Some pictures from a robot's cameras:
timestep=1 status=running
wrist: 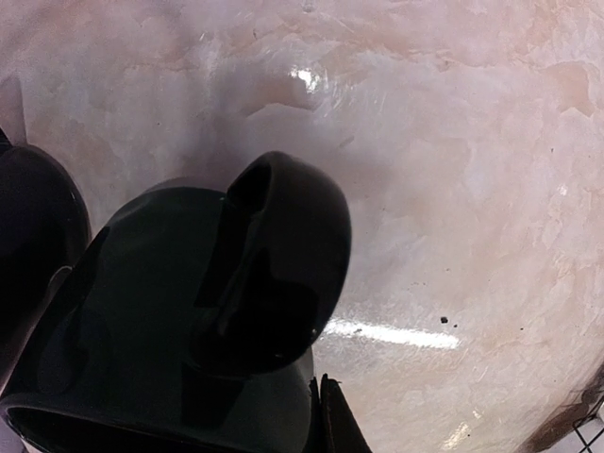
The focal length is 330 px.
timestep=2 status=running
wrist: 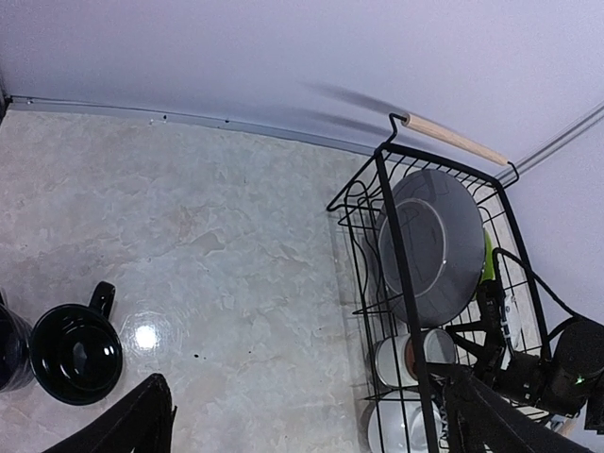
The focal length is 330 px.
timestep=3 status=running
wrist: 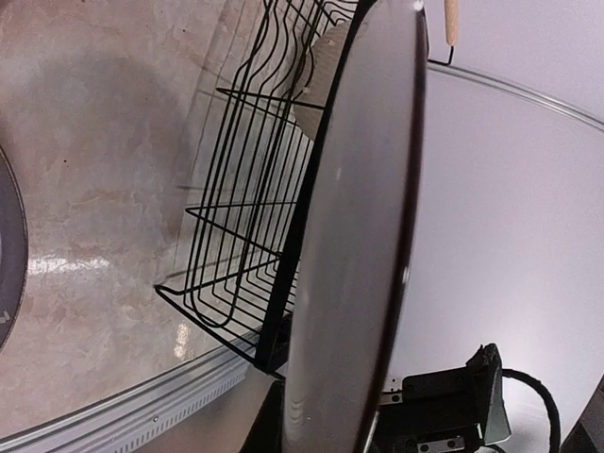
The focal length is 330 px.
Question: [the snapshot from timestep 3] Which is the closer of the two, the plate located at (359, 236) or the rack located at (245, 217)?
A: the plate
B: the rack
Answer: A

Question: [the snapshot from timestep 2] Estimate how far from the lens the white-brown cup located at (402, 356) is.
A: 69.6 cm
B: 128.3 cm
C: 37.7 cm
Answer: C

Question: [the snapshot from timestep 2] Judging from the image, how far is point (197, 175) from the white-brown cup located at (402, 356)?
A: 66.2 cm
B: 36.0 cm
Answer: B

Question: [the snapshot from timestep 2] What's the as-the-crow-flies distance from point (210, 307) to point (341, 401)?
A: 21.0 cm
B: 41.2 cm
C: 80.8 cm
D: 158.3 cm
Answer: A

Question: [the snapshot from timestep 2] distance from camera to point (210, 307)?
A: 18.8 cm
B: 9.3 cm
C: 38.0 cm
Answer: C

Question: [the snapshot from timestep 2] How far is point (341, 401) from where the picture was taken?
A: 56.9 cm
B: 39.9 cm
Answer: B

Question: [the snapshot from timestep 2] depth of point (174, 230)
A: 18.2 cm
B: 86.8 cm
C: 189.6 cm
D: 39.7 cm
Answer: D

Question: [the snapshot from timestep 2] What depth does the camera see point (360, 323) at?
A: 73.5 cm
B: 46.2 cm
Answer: B

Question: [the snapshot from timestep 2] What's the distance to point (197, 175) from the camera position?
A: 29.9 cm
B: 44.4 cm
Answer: B

